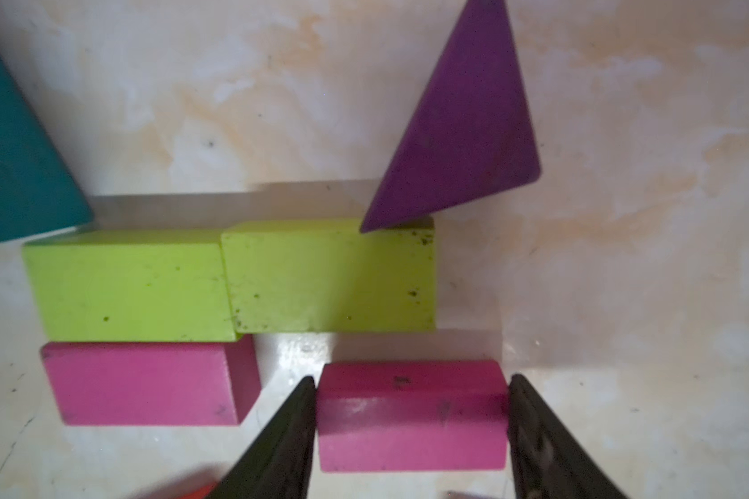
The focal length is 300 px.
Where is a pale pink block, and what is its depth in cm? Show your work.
Position in the image: (404, 415)
Endpoints: (317, 417), (506, 415)
Apparent size = sqrt((506 - 317)^2 + (417 - 415)^2) = 189 px
Physical size ≈ 5.7 cm
Depth = focal length * physical size / apparent size = 300 * 5.7 / 189 = 9.0 cm
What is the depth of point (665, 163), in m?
0.088
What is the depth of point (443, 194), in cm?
6.4
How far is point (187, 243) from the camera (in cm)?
8.4
